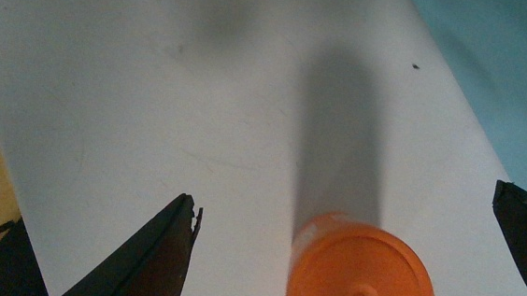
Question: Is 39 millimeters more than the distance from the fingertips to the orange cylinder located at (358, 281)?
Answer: Yes

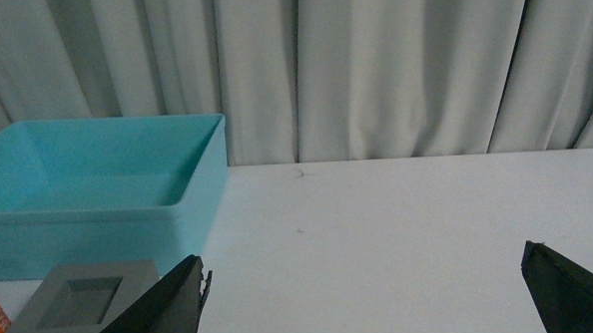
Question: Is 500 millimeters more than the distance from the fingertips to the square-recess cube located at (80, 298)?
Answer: Yes

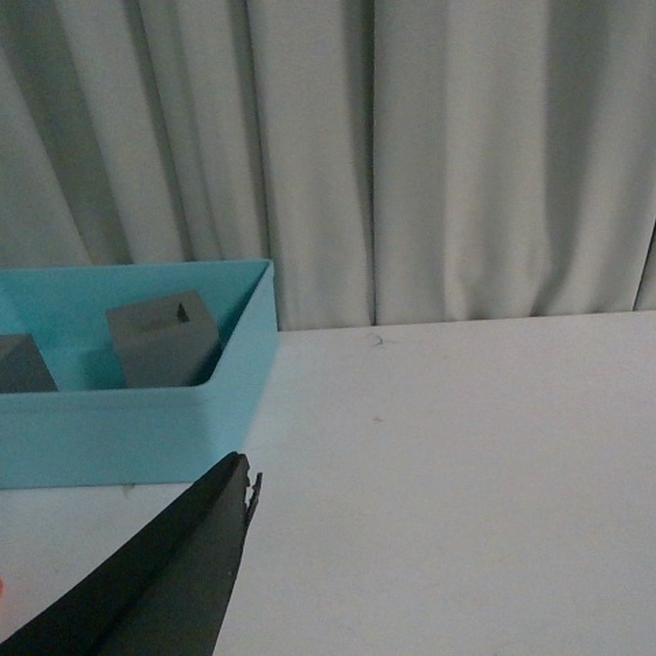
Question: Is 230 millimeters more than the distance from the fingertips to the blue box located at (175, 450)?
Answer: No

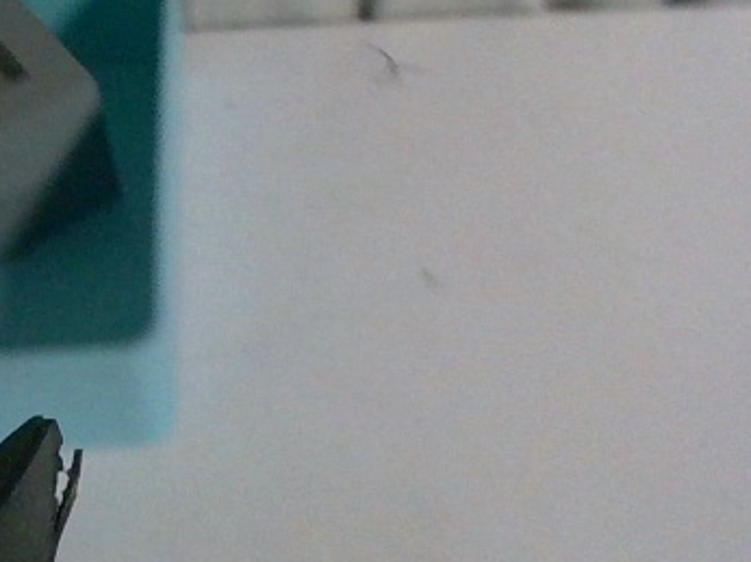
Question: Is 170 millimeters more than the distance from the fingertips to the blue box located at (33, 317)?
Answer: No

